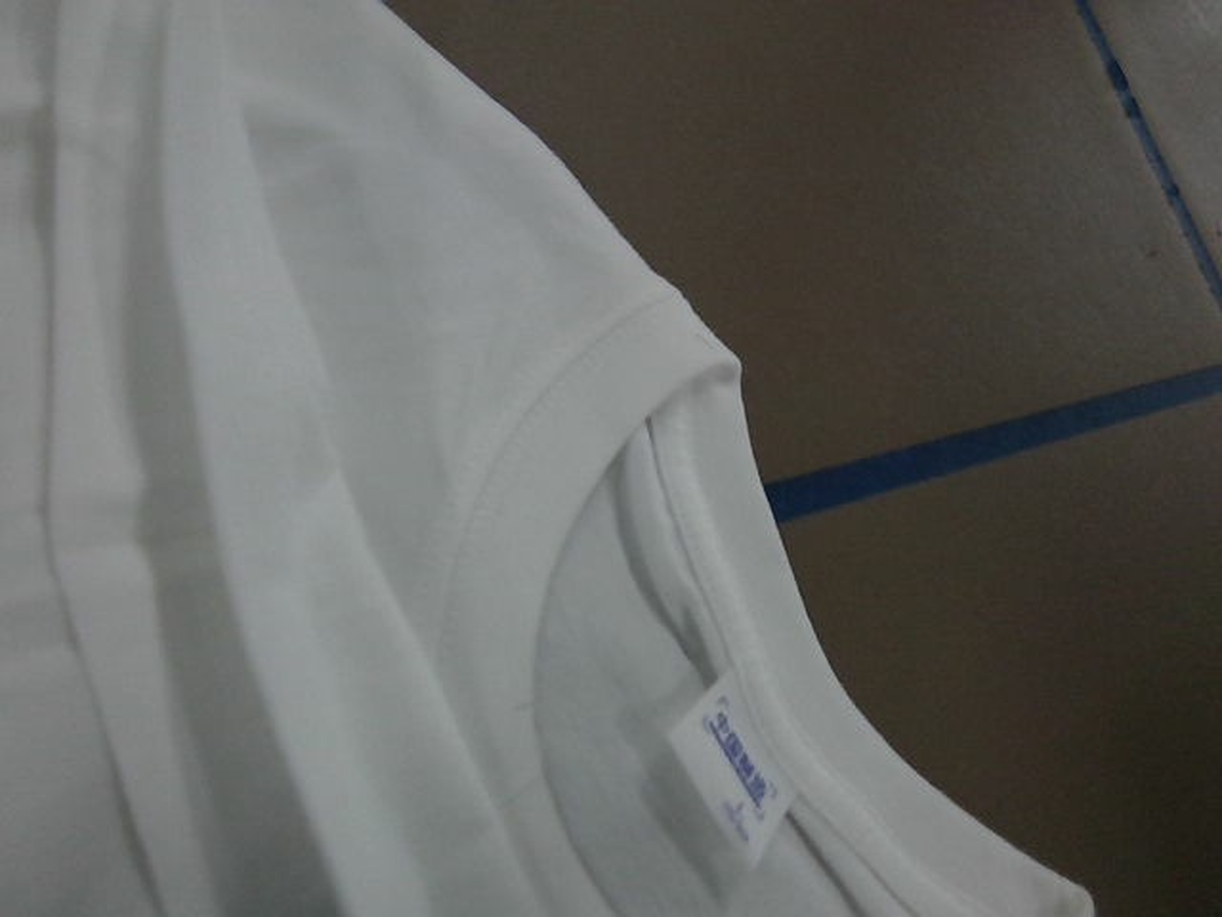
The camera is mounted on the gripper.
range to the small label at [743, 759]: 18.4 centimetres
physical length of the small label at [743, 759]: 3.2 centimetres
